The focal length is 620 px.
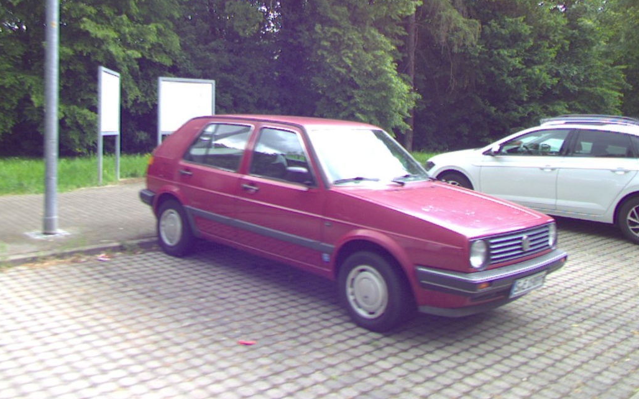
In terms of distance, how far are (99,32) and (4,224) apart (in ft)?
37.3

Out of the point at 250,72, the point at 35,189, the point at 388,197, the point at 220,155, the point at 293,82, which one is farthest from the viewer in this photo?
the point at 293,82

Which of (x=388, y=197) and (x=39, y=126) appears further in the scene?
(x=39, y=126)

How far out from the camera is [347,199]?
4.64 metres

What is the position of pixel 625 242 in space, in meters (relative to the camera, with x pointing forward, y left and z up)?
(8.09, -3.68, -0.47)

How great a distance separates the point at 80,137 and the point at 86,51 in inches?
148

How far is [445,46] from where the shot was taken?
26079 mm

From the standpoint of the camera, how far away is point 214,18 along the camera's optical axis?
992 inches

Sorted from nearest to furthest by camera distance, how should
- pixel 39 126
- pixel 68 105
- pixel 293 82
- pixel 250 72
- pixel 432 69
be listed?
pixel 68 105 < pixel 39 126 < pixel 250 72 < pixel 293 82 < pixel 432 69

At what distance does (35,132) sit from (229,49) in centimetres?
875

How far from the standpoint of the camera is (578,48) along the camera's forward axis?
2788cm

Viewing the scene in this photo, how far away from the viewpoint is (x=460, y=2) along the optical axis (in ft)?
77.5

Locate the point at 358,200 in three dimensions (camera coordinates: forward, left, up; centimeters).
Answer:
(459, -28, 0)

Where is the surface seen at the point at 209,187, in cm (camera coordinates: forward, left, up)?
(568, 103, 10)

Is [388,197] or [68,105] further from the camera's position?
[68,105]

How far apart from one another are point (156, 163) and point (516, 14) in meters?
23.9

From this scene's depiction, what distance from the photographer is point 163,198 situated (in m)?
6.41

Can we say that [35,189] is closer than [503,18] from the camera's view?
Yes

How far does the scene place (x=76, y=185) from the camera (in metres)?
9.82

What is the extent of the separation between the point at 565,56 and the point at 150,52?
18.4 meters

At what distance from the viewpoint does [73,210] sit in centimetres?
745

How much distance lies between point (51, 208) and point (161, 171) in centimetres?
222

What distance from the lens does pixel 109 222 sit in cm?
689
